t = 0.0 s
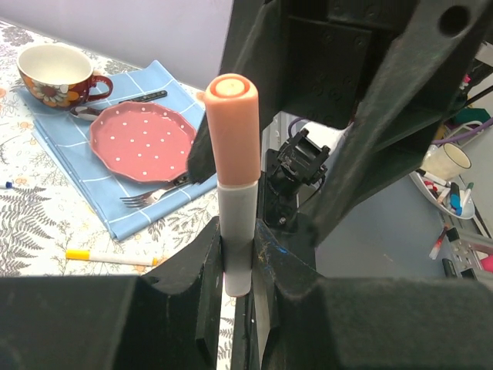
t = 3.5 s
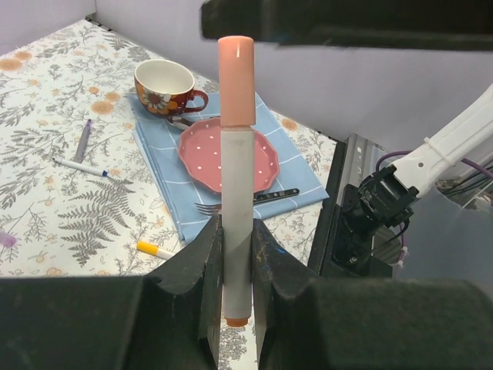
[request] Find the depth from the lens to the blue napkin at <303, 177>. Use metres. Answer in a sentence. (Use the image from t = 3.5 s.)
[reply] It's 0.612 metres away.
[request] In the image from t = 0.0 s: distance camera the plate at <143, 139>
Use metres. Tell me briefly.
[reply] Roughly 0.566 metres.
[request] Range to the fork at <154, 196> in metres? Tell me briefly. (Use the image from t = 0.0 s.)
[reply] Around 0.508 metres.
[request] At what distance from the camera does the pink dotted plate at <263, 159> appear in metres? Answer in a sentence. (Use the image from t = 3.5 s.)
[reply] The camera is 0.609 metres from the pink dotted plate at <263, 159>.
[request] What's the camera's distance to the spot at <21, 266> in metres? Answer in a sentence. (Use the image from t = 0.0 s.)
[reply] Its depth is about 0.388 metres.
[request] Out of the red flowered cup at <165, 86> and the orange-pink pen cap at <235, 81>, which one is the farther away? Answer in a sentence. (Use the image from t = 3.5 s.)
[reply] It would be the red flowered cup.
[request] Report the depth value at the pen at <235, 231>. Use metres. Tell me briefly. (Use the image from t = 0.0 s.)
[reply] Depth: 0.117 metres.
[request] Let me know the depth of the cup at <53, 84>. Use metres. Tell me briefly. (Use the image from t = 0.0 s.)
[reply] About 0.477 metres.
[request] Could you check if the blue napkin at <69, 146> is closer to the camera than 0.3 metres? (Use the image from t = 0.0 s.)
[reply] no
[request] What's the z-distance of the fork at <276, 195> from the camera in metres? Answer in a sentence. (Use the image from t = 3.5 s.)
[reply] That's 0.559 metres.
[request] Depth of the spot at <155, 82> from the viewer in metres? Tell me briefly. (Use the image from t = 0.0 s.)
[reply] Around 0.680 metres.
